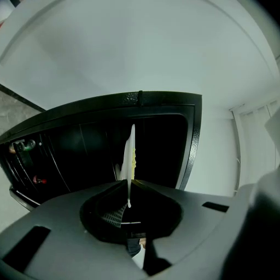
Seen from the camera, the surface at [190, 106] lies at a depth of 12.5 centimetres.
Seen from the camera, the surface at [107, 89] lies at a depth of 42.7 centimetres.
The distance from the camera to the surface at [119, 73] is 40.0 centimetres.
The nearer to the camera, of the surface at [169, 68] and the surface at [194, 116], is the surface at [194, 116].
Relative to the camera, the surface at [75, 75] sits at a depth of 31.7 centimetres.
The distance from the surface at [107, 89] to the surface at [187, 158] is 52.3 centimetres.
Judging by eye, the surface at [187, 158] is 16.0 centimetres from the camera.
Straight-line distance, the surface at [75, 75] to the surface at [169, 68]: 59.6 centimetres.
